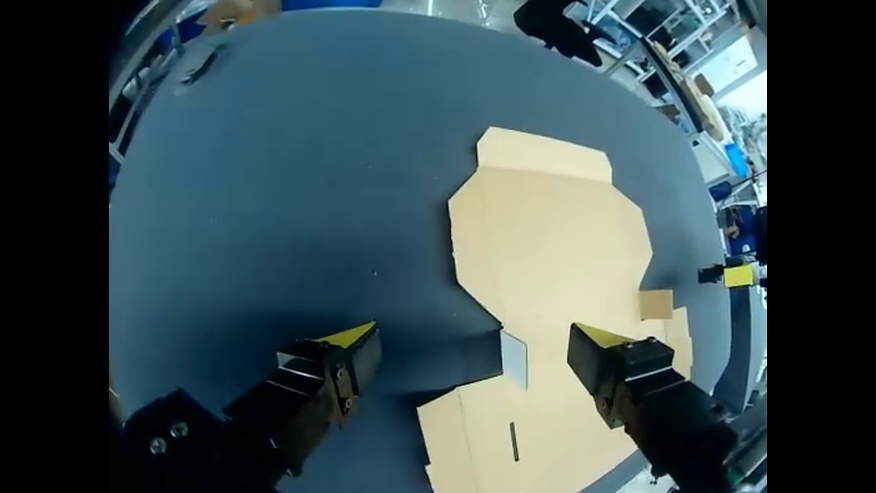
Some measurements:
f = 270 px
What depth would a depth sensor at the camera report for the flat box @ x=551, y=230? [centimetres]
Maybe 23.2 centimetres.
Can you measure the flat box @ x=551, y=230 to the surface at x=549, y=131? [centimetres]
approx 12.7 centimetres
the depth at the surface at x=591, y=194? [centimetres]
Around 26.0 centimetres.
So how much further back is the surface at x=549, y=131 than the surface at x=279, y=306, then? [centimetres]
The surface at x=549, y=131 sits 10.4 centimetres further back.
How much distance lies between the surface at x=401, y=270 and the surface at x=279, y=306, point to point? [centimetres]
It's about 9.8 centimetres.
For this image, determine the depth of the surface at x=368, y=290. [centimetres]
I'd say 18.2 centimetres.
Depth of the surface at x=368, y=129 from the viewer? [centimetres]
It's about 21.2 centimetres away.
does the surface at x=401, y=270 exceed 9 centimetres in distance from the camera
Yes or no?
yes
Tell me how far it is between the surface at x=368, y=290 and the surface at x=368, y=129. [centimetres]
approx 13.8 centimetres
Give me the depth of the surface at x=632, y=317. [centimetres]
23.6 centimetres, roughly.
